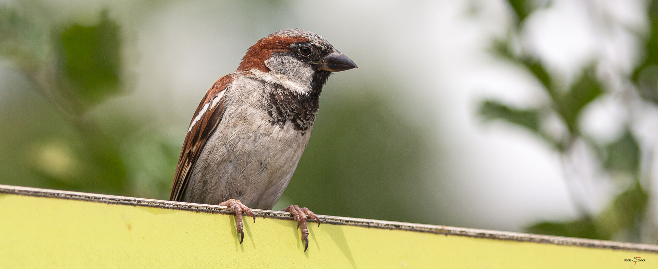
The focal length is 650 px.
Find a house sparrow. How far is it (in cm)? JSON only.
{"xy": [256, 125], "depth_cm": 24.2}
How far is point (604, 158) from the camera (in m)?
0.248
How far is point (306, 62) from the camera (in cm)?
27.1
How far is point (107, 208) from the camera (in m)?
0.169
